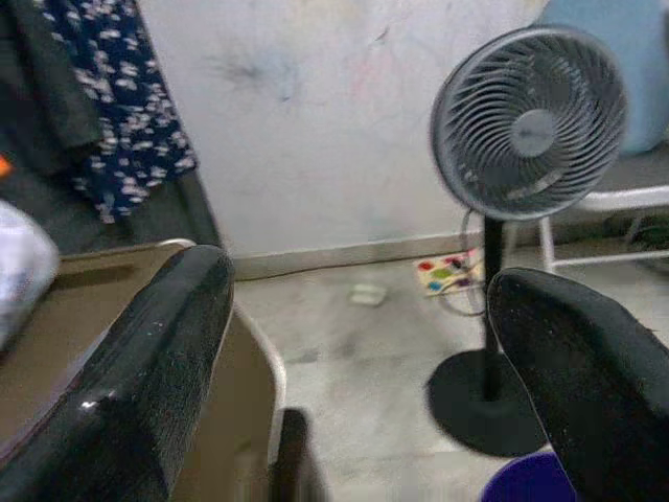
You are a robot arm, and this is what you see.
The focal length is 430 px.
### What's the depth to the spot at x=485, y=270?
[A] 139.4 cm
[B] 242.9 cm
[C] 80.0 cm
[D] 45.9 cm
[C]

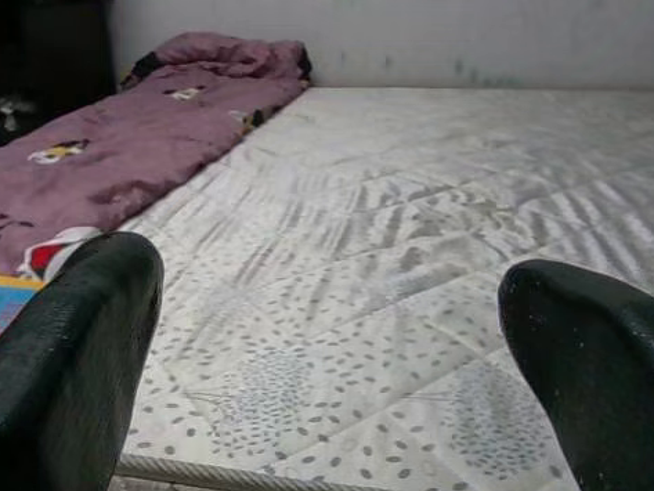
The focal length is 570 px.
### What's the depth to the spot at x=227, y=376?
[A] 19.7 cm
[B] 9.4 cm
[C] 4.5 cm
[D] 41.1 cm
[D]

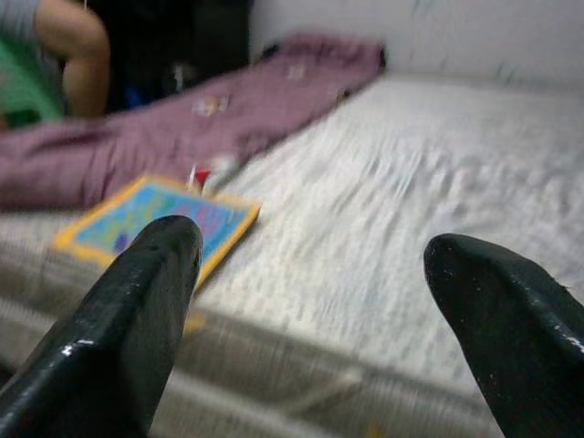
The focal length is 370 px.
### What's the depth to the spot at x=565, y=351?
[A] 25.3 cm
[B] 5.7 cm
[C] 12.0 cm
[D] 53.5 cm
[B]

